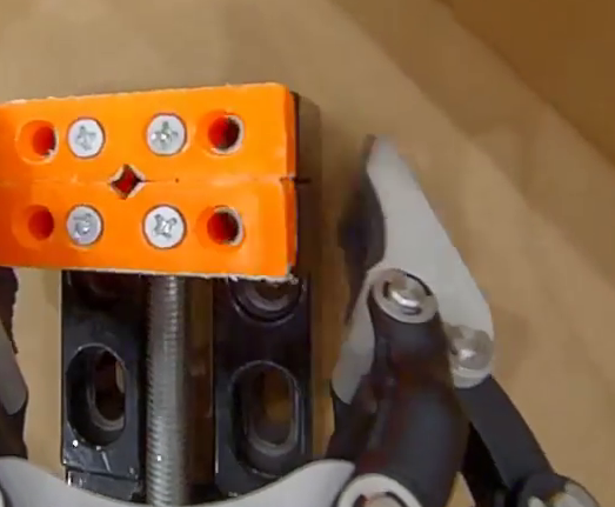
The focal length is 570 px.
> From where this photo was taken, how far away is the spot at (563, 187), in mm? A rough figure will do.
133 millimetres or so.
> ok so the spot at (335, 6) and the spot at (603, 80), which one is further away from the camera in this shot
The spot at (335, 6) sits farther back.
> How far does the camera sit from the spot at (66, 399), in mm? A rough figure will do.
Approximately 130 millimetres.
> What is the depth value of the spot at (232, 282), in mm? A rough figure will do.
About 123 millimetres.
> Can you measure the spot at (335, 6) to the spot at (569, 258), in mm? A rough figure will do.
Somewhere around 74 millimetres.
